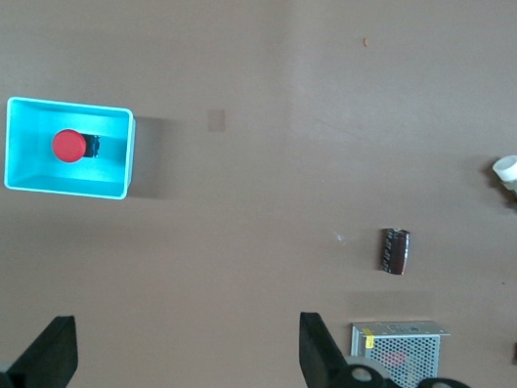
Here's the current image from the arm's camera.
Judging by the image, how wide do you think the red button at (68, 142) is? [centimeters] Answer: 3.8 centimeters
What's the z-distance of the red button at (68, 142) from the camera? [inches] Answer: 17.2 inches
